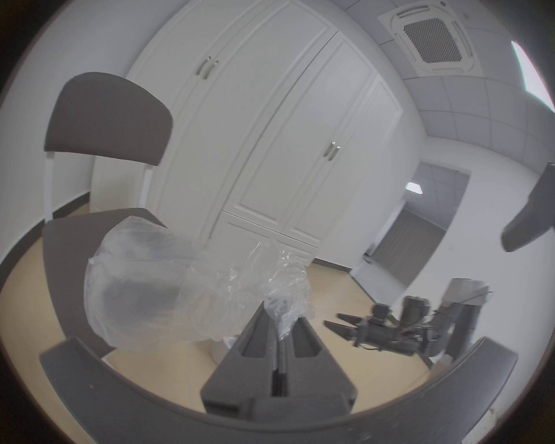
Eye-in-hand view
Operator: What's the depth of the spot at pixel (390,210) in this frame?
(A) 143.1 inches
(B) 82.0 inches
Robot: B
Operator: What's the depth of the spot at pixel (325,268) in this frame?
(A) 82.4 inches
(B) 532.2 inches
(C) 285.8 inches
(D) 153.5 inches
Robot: A
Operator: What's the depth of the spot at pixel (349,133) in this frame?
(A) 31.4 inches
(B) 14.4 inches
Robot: A
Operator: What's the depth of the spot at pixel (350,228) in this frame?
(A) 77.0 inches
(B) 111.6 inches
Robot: A
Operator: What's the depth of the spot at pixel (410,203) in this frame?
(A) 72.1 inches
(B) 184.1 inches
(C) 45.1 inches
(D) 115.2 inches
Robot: B
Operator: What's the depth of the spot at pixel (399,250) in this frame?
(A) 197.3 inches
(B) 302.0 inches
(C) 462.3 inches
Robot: A
